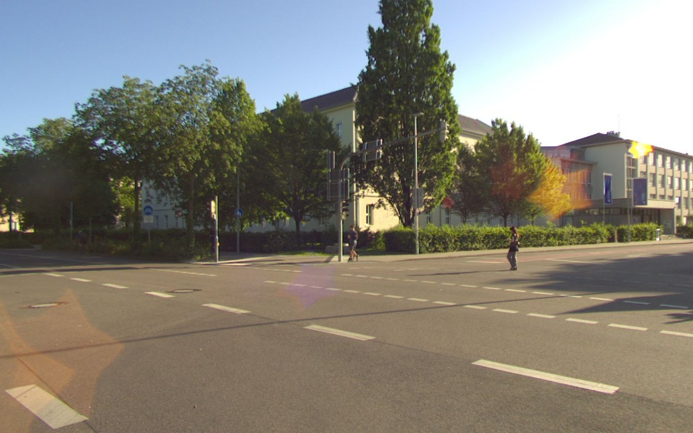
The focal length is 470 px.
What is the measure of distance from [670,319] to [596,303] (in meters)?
1.77

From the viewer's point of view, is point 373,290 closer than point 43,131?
Yes

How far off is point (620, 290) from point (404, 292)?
5.85 metres

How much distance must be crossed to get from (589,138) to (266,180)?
62.1m

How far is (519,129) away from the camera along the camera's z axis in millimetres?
42847

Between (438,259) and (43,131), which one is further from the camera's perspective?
(43,131)

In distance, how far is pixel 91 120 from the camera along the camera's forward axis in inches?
1163

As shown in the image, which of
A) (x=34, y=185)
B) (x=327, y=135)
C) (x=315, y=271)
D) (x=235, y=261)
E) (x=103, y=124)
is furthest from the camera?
(x=34, y=185)

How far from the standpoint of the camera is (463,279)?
15277mm

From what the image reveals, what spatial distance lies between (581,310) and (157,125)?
73.4ft

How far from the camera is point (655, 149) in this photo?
71396 mm

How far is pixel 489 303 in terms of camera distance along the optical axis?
974 cm

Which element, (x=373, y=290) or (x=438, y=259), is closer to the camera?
(x=373, y=290)

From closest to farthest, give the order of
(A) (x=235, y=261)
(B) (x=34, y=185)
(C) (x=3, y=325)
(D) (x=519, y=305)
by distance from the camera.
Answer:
(C) (x=3, y=325), (D) (x=519, y=305), (A) (x=235, y=261), (B) (x=34, y=185)

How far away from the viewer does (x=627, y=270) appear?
19.0 metres

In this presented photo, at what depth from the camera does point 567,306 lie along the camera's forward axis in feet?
30.5

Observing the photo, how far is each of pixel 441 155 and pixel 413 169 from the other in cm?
232

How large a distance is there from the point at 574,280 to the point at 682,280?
12.5 feet

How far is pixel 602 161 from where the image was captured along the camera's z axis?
224 feet

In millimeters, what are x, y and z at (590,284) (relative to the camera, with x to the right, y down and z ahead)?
(7306, 1975, 13750)

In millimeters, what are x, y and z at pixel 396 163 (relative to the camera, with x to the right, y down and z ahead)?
(3716, -3750, 34855)

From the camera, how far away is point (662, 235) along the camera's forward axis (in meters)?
60.0

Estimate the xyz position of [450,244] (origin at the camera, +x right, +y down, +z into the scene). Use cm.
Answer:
(704, 187, 3168)
